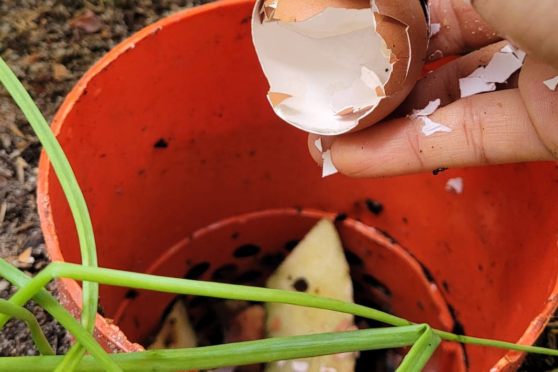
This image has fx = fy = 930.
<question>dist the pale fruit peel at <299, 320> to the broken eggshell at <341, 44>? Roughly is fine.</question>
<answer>Around 107 millimetres, point to point.</answer>
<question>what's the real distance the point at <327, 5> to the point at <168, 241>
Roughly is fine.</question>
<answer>It's about 132 millimetres.</answer>
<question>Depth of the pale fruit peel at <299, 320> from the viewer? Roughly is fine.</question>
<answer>About 308 millimetres.</answer>
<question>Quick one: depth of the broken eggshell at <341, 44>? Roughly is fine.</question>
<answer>Maybe 248 millimetres.</answer>
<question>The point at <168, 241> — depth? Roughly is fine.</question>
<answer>The depth is 324 millimetres.</answer>
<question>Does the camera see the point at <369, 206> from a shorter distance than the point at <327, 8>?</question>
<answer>No.</answer>
